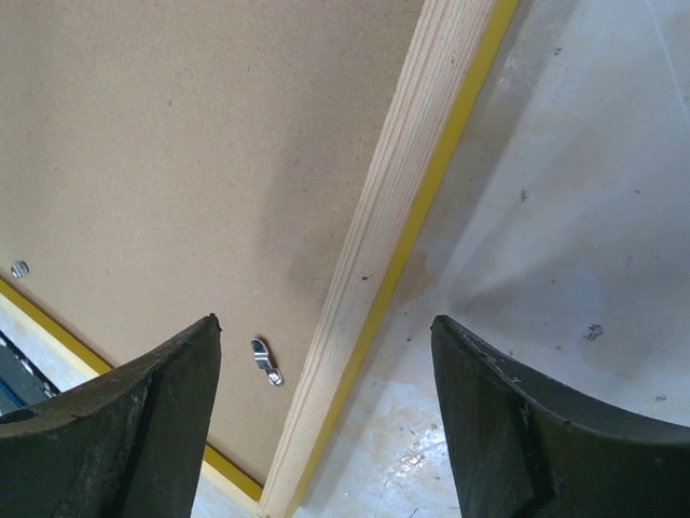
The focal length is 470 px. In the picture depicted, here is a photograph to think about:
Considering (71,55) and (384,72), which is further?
(71,55)

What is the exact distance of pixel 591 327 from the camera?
133 millimetres

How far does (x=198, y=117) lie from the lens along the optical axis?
0.166 meters

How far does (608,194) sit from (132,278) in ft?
0.664

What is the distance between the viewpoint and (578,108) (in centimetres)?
11.4

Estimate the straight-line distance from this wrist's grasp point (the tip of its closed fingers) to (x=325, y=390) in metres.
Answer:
0.045

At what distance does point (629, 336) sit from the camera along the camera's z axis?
12.9cm

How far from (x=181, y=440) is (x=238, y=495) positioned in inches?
6.58

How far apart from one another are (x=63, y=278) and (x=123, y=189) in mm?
95

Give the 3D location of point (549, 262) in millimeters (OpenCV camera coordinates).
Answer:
(58, 1, 132)

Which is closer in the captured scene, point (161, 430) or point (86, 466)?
point (86, 466)

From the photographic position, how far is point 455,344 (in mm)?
121

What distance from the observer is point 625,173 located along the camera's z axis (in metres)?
0.114

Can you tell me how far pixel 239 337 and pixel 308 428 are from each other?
1.94 inches

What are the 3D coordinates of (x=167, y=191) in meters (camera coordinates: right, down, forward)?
(-0.072, -0.027, 0.189)

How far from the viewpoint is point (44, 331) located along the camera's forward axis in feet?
0.929

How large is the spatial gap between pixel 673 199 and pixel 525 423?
0.072 m

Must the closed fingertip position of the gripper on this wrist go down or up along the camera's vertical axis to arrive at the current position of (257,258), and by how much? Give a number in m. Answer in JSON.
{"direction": "up", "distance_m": 0.022}

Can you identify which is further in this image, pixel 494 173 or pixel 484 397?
pixel 494 173

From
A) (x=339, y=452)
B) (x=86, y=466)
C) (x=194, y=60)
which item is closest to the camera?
(x=86, y=466)

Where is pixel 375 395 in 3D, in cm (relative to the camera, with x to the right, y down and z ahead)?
(1.2, 5.4, 18.5)

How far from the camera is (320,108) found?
0.468 ft

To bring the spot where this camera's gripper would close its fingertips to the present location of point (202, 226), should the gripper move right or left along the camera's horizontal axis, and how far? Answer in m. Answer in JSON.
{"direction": "left", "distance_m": 0.052}

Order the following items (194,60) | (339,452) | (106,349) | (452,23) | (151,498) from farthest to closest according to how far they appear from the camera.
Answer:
(106,349) > (339,452) > (194,60) > (452,23) > (151,498)

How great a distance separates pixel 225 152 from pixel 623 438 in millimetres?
147

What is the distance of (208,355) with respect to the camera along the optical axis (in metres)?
0.130

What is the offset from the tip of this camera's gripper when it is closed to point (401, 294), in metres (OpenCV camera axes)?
(0.025, -0.009, 0.012)
